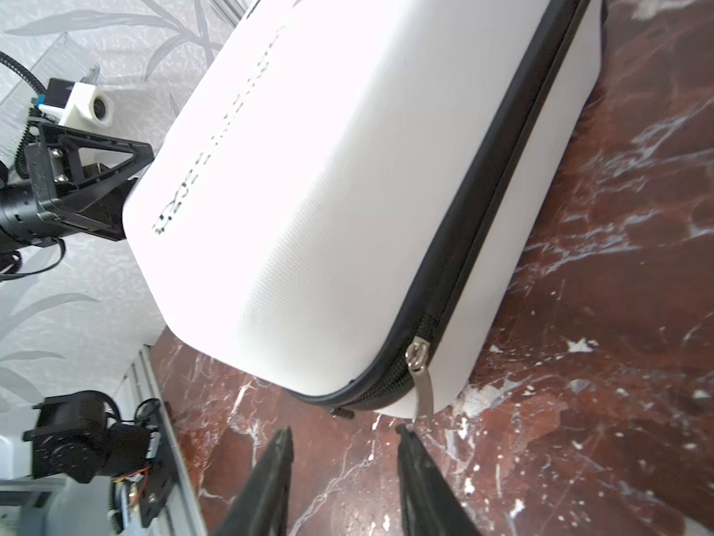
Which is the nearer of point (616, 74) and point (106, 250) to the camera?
point (616, 74)

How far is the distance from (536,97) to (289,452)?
20.9 cm

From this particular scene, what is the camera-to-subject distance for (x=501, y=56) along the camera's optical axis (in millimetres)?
157

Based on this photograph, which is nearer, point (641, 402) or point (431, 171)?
point (431, 171)

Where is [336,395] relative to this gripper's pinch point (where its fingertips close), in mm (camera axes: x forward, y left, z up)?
(50, 4, -6)

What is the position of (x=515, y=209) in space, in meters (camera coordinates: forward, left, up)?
(0.201, -0.101, 0.035)

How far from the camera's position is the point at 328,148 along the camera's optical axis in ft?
0.353

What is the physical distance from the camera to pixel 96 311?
62.8cm

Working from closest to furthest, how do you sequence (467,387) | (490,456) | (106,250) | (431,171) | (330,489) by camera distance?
(431,171)
(490,456)
(467,387)
(330,489)
(106,250)

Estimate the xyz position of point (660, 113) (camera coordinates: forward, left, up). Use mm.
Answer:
(238, -223, 107)

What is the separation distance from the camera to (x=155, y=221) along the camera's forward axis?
0.461 ft

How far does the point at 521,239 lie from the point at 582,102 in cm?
12.3

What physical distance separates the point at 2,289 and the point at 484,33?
2.737 feet

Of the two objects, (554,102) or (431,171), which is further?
(554,102)

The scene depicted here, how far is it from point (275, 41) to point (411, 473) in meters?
0.195

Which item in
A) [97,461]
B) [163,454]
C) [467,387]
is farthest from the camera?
[163,454]

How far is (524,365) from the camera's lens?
0.215 meters

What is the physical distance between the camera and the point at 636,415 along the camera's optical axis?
0.570 feet

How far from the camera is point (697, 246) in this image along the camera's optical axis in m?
0.191

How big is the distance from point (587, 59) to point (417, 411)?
10.41 inches

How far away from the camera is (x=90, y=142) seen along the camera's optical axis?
0.796 ft

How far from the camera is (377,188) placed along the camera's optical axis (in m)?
0.120

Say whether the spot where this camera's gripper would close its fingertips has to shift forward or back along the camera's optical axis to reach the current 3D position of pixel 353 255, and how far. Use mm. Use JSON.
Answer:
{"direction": "forward", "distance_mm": 26}

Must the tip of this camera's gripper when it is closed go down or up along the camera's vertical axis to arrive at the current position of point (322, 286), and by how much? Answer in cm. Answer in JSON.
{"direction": "up", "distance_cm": 4.4}

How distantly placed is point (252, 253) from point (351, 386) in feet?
0.248

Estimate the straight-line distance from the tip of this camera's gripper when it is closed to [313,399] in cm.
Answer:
5.6

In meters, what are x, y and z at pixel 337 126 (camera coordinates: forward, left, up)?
(0.110, 0.007, 0.048)
